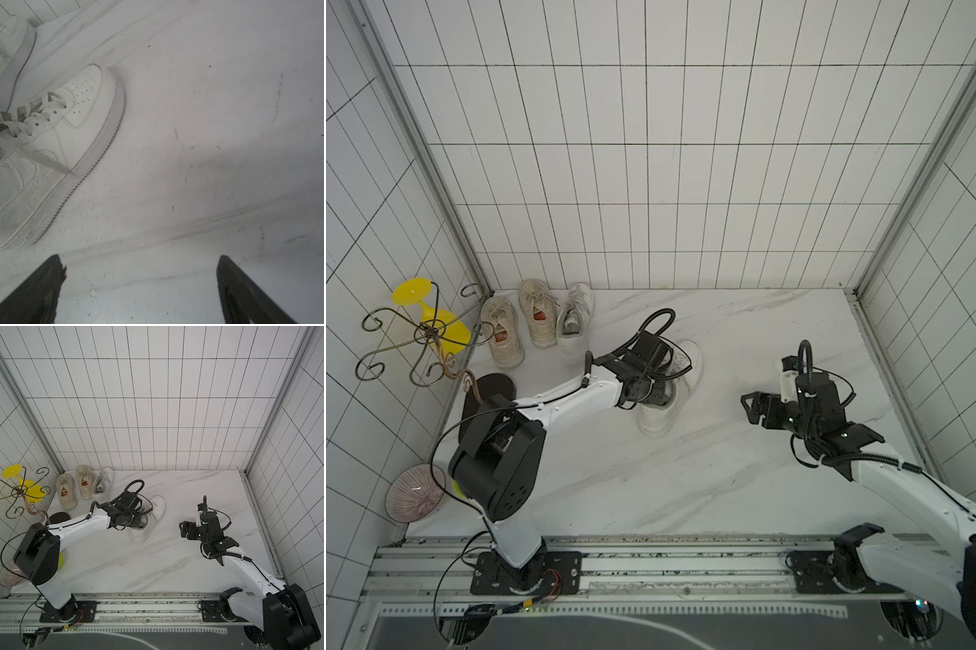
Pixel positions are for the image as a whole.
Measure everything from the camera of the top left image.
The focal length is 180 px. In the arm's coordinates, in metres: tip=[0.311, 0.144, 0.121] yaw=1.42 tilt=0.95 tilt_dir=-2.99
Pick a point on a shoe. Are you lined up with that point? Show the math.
Shoe: pixel (55, 157)
Where the gripper would land if lowered straight down: (181, 258)
Offset right in the picture ≈ -0.140 m
Offset up in the picture ≈ 0.106 m
Picture right, in the arm's axes = (cos(yaw), sin(yaw)) = (cos(1.42), sin(1.42)) = (0.150, 0.989)
Picture up, in the arm's axes = (-sin(yaw), cos(yaw)) = (-0.989, 0.150)
Move = offset right × picture right + offset up × picture up = -0.140 × (0.150, 0.989) + 0.106 × (-0.989, 0.150) = (-0.126, -0.123) m
Goal = tip + move = (0.311, 0.144) + (-0.126, -0.123) = (0.185, 0.021) m
Distance to move = √((-0.126)² + (-0.123)²) = 0.176 m
Lined up (within 0.02 m)? 0.176 ≥ 0.02, so no
